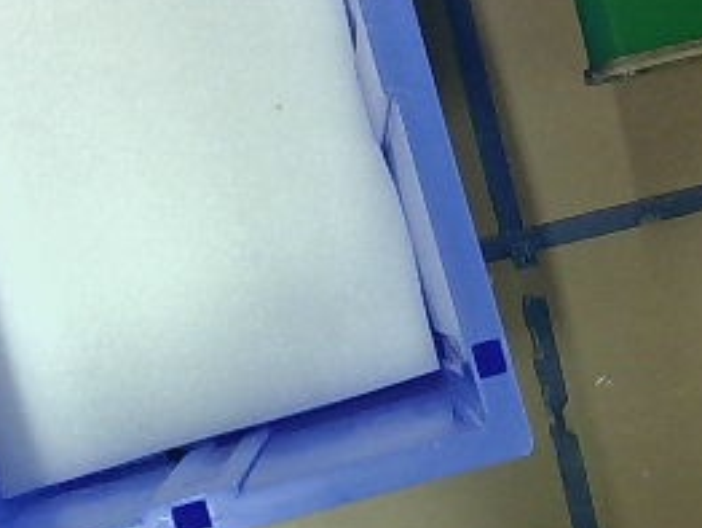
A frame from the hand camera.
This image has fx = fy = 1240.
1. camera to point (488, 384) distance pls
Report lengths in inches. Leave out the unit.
13.7
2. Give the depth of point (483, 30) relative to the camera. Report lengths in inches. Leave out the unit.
19.1
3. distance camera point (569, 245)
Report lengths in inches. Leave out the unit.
19.1
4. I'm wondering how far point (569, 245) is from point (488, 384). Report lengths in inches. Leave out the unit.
5.9
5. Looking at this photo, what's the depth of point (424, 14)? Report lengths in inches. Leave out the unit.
19.2
